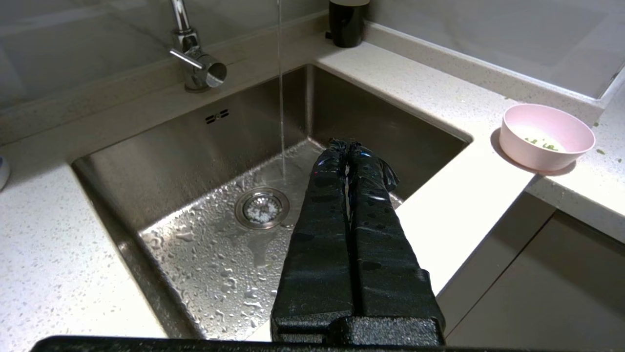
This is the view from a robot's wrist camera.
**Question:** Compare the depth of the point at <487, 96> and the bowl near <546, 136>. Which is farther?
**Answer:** The point at <487, 96> is the farther one.

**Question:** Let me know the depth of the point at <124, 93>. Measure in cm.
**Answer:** Its depth is about 57 centimeters.

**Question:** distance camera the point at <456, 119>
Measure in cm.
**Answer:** Looks like 55 centimeters.

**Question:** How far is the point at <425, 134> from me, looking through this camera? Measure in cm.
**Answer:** It's roughly 58 centimeters from the lens.

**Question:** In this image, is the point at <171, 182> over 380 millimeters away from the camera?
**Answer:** yes

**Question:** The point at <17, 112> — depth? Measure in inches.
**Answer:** Close to 19 inches.

